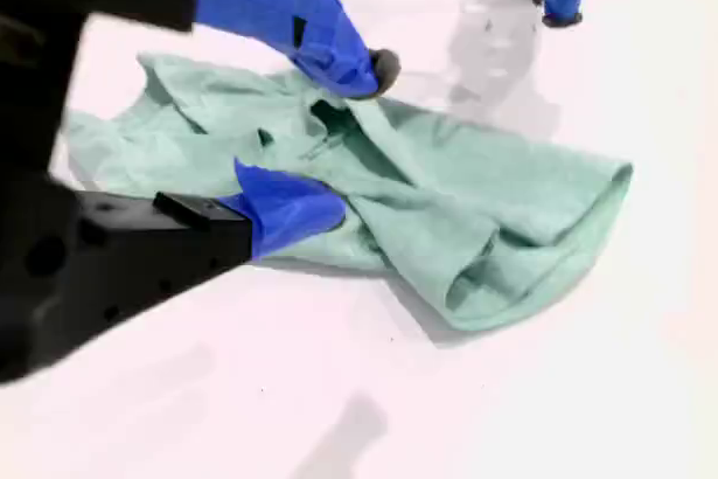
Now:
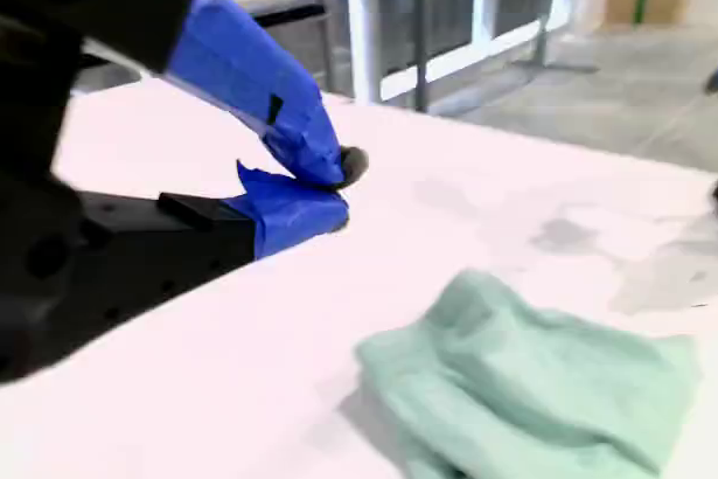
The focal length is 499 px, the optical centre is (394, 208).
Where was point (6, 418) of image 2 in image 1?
out of view
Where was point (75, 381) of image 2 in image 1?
out of view
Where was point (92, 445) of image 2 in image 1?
out of view
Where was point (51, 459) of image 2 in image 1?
out of view
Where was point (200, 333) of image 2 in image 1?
out of view
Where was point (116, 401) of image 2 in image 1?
out of view
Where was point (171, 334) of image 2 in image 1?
out of view
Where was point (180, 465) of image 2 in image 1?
out of view
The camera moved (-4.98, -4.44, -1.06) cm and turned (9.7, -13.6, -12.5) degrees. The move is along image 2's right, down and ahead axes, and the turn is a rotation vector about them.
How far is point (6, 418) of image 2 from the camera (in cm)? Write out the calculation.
In image 1: out of view, so can't triangulate
Estimated depth ≈ 26.1 cm
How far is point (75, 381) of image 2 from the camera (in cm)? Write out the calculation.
In image 1: out of view, so can't triangulate
Estimated depth ≈ 27.4 cm
